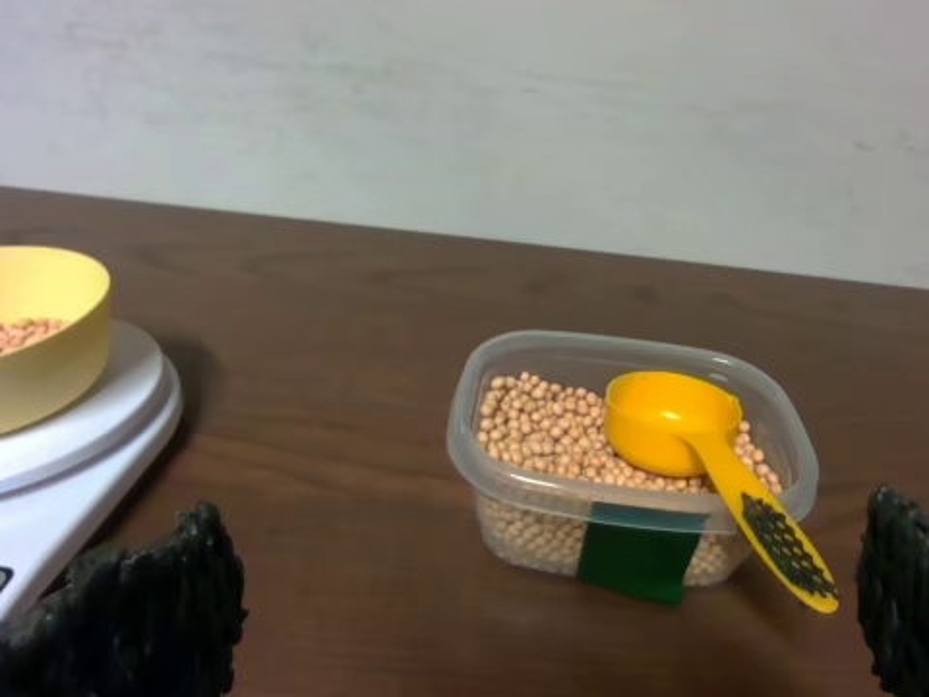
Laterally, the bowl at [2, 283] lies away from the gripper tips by 27.9 centimeters to the left.
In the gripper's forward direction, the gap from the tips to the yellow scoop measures 21.0 centimeters.
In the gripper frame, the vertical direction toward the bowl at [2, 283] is down.
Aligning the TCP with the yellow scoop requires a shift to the right.
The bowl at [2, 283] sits 32.3 centimeters from the camera.
